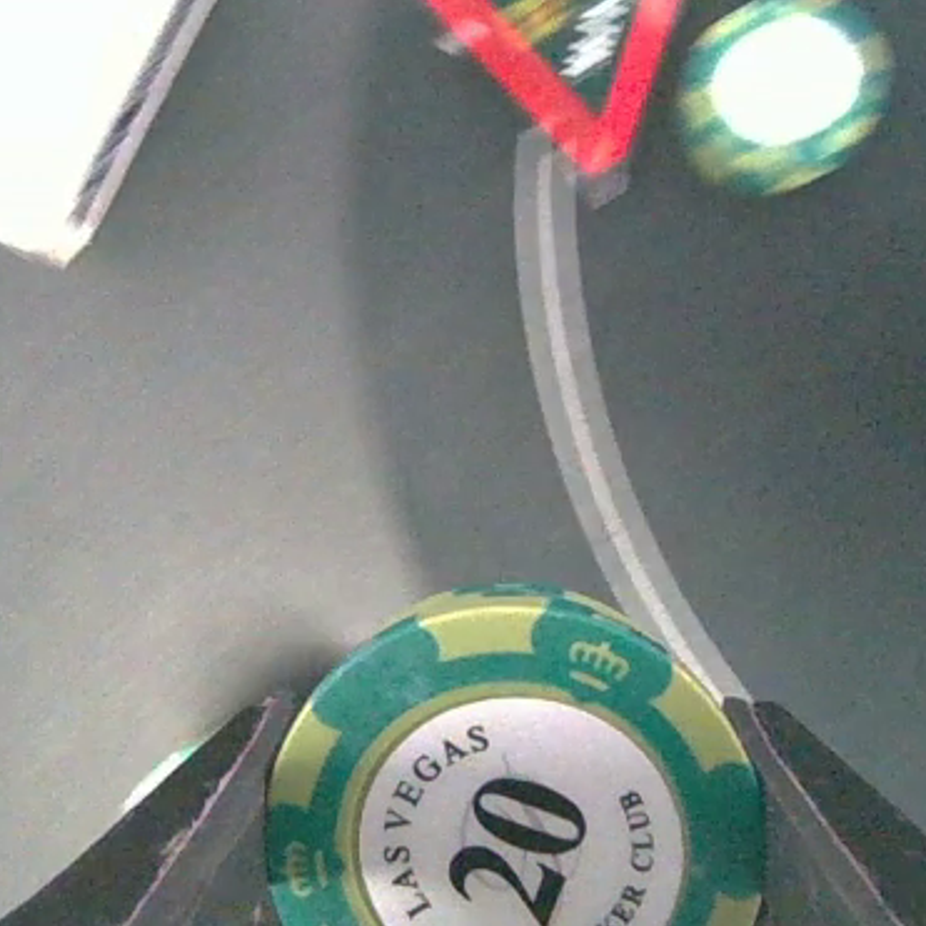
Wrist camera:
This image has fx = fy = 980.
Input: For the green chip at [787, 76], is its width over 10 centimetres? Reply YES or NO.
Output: NO
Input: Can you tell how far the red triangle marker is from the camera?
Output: 22.3 centimetres or so.
